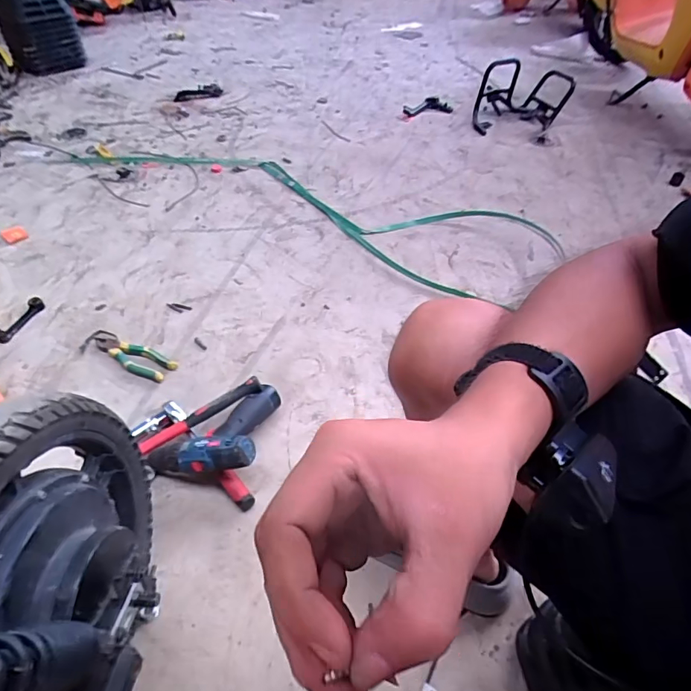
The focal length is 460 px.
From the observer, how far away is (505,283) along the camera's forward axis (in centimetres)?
112.6

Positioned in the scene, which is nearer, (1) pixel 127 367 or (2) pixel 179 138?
(1) pixel 127 367

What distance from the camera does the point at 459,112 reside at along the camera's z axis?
211.3 centimetres

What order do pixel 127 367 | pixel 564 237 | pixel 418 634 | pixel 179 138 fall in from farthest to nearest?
pixel 179 138
pixel 564 237
pixel 127 367
pixel 418 634

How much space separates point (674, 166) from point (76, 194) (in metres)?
1.949

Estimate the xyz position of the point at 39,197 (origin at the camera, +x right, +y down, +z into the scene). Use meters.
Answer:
(-0.890, -0.429, 1.345)

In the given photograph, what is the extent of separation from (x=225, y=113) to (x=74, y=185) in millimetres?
754

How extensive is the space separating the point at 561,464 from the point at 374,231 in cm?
111.1

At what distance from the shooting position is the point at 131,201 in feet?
4.467

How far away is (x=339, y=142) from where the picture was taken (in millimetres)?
1733

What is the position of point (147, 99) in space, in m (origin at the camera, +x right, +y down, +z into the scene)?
(-0.827, -1.026, 1.929)

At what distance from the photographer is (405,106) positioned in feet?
6.714

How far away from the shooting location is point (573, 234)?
1.279 meters

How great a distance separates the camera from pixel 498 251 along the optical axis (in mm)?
1219

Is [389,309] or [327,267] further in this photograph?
[327,267]

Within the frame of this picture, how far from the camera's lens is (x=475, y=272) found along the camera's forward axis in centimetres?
116.3

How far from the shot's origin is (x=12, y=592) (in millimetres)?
375

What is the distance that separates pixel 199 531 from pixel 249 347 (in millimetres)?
387

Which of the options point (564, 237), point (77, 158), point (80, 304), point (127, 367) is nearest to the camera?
point (127, 367)

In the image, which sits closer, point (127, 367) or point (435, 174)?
point (127, 367)

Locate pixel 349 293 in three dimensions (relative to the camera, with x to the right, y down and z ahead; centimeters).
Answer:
(1.0, -12.1, 108.3)

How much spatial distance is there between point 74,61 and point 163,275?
1.766m

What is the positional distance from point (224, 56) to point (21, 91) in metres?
1.022
